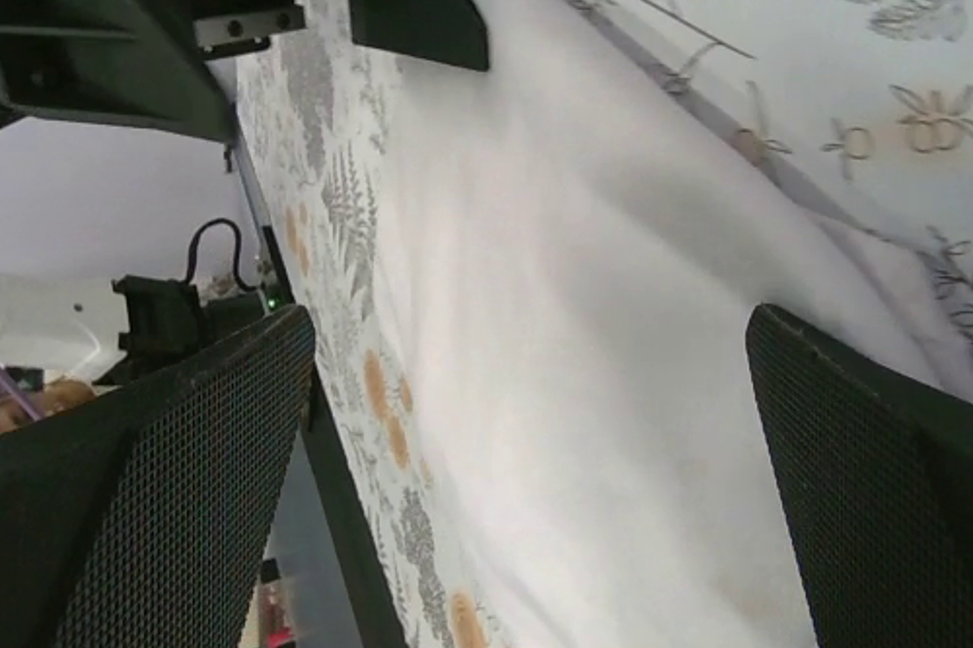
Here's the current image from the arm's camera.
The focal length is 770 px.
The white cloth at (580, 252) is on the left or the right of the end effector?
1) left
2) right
2) right
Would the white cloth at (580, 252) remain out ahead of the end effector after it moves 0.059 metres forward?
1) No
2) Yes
1) No
